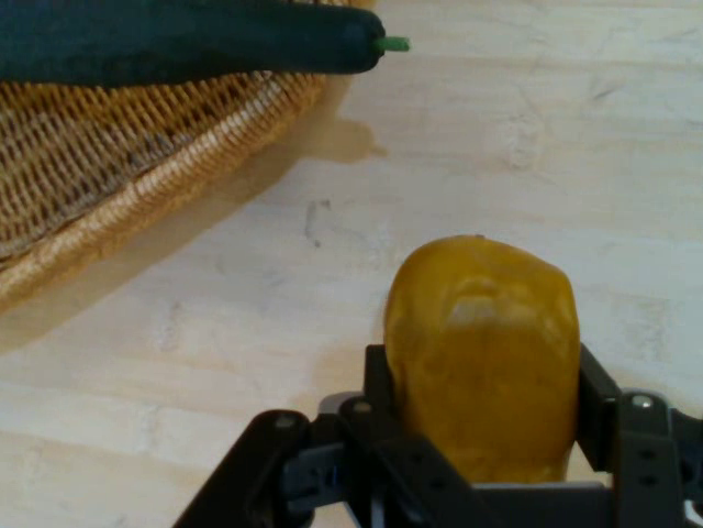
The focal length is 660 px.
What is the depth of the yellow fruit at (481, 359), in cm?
15.5
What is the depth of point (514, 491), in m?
0.110
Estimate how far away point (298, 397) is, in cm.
28.6
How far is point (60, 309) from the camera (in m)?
0.317
